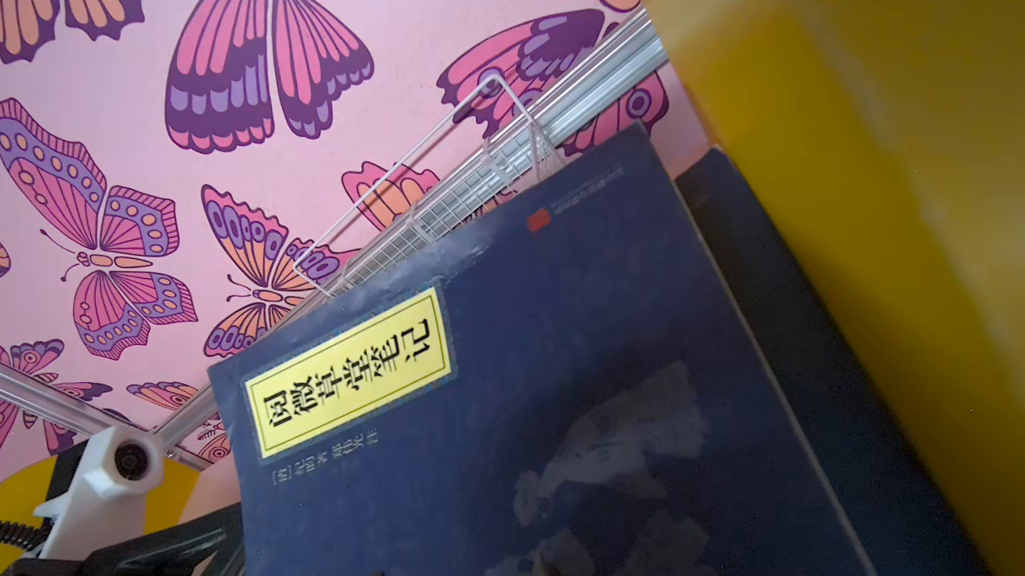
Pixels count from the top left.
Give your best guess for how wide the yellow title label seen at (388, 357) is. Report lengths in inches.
I'd estimate 1.1 inches.
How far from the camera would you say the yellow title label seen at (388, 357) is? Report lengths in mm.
139 millimetres, roughly.
